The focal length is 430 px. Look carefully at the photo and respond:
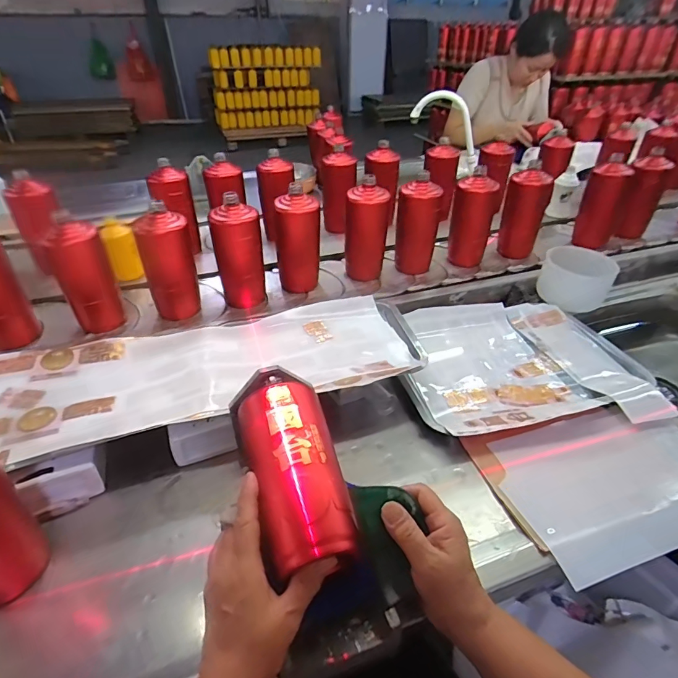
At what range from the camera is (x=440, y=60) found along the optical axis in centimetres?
239.6

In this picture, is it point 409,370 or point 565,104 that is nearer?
point 409,370

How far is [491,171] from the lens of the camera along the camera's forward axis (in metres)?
1.09

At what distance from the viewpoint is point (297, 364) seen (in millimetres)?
602

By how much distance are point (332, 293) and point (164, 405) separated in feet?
1.28

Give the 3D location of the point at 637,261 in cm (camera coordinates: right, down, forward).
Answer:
(73.5, -19.0, 104.3)

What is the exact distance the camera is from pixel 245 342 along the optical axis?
64.1 cm

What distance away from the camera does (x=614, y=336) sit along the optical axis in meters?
0.92

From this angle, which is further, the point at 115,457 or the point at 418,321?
the point at 418,321

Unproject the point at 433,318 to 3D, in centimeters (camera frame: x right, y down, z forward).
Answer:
(17.1, -3.7, 76.8)

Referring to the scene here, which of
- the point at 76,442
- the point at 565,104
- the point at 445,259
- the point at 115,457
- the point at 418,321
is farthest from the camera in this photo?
the point at 565,104

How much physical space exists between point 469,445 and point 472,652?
239 mm

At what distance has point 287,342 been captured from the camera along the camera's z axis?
0.65 m

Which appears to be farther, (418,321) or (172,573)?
(418,321)

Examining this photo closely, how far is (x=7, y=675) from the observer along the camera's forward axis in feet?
1.27

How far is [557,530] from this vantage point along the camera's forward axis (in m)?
0.44

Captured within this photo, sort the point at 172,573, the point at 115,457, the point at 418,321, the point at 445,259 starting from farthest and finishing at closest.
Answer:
the point at 445,259
the point at 418,321
the point at 115,457
the point at 172,573

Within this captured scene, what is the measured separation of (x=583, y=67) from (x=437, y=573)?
1.99 m

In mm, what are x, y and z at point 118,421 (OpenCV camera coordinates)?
(-262, 99, 509)

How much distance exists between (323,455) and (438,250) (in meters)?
0.68

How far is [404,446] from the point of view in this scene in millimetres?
552

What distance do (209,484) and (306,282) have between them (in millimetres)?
436

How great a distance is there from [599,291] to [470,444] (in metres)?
0.46
